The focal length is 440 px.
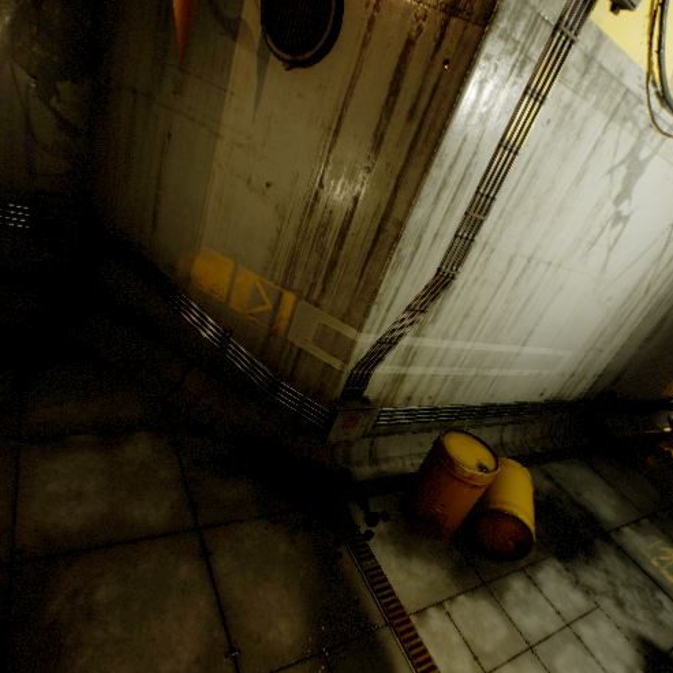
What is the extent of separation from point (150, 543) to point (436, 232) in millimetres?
4124

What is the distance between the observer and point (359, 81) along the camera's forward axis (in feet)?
13.7

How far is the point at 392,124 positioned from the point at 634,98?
9.09 feet

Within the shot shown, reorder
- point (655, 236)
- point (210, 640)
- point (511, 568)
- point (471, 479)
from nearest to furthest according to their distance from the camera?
point (210, 640) → point (471, 479) → point (511, 568) → point (655, 236)

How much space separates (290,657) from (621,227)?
6.45 meters

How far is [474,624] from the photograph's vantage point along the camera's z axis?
440 cm

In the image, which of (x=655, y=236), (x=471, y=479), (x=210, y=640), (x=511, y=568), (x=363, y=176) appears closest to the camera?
(x=210, y=640)

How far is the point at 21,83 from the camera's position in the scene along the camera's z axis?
529 cm

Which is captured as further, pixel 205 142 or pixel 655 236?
pixel 655 236

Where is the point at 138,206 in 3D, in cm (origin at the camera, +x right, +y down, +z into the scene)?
(-247, -160, 574)

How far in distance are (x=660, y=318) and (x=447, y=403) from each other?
498 cm

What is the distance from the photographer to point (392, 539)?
16.6ft

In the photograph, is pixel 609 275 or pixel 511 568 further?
pixel 609 275

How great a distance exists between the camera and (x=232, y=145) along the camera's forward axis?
4.92 m

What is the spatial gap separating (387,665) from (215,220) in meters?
4.97

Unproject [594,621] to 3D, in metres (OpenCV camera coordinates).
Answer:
(3.15, 3.49, 4.94)

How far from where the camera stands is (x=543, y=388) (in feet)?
24.7

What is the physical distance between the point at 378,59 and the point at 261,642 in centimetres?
520

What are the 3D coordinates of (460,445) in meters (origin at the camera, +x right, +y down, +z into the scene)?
(1.52, 1.34, 5.16)

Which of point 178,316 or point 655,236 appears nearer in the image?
point 178,316

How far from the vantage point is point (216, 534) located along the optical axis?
172 inches

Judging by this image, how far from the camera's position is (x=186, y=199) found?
5381mm

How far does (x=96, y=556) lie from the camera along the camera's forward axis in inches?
150
